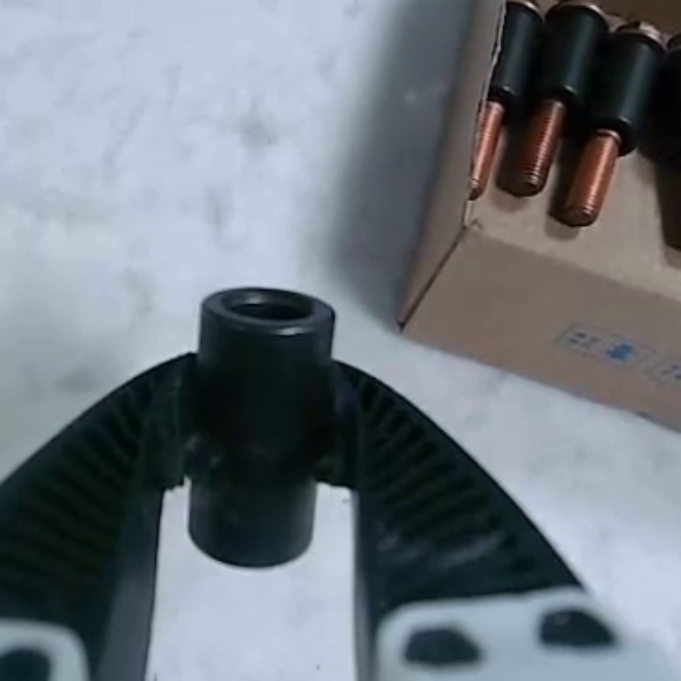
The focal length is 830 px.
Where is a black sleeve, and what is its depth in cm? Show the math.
Pixel: (264, 416)
Endpoints: (266, 289), (266, 565)
Apparent span = 565 − 289 = 276 px
Physical span ≈ 4.4 cm
Depth = focal length × physical span / apparent span = 830 × 4.4 / 276 = 13.2 cm
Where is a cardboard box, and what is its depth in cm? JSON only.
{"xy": [656, 324], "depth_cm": 17.7}
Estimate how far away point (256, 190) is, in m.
0.230
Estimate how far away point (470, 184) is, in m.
0.178
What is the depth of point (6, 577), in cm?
8.5
